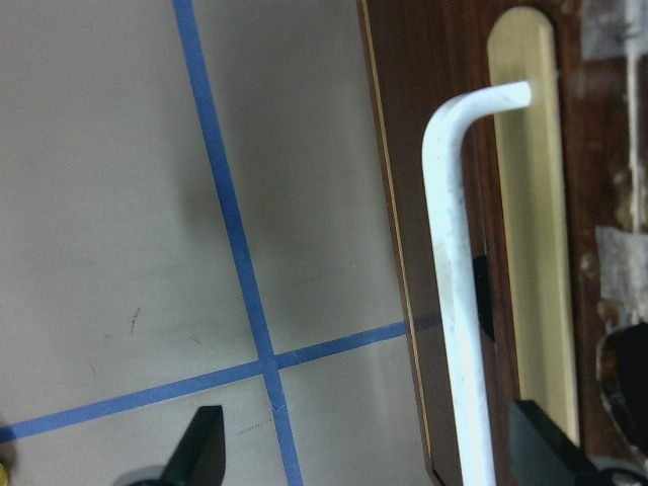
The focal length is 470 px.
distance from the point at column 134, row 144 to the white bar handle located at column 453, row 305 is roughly 20.2 centimetres
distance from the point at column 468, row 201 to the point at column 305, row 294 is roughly 14.4 centimetres
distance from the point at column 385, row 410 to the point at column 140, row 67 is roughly 26.7 centimetres
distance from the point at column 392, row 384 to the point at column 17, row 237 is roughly 24.8 centimetres
